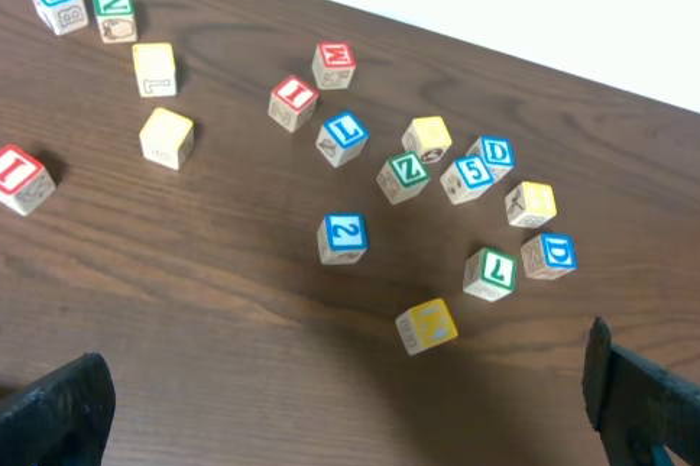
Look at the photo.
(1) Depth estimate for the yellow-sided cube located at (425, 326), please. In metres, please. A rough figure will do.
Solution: 0.34
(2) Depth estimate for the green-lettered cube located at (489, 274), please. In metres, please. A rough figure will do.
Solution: 0.37
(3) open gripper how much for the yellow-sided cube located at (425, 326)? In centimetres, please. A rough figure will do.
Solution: 4
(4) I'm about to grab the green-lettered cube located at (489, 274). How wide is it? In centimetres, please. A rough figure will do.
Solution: 4
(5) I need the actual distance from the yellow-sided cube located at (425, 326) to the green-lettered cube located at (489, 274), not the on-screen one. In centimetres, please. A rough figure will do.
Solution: 7
